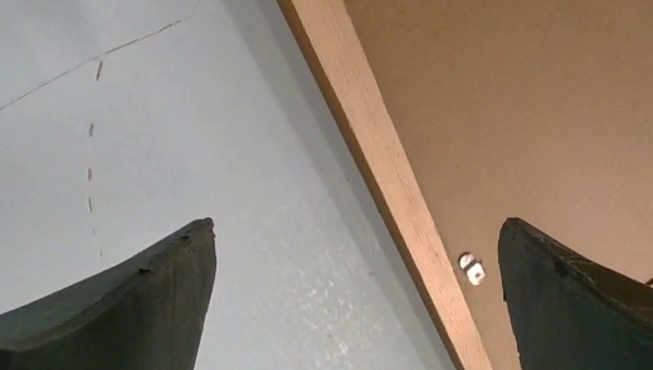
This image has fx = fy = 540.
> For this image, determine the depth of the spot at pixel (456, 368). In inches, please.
Around 12 in.
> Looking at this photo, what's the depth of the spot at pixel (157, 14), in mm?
Around 165 mm.
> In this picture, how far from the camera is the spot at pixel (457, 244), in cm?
Around 25 cm.
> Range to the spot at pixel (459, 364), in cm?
Around 29 cm.
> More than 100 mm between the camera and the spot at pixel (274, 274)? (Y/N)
Y.
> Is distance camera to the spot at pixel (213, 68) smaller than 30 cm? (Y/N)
Y.
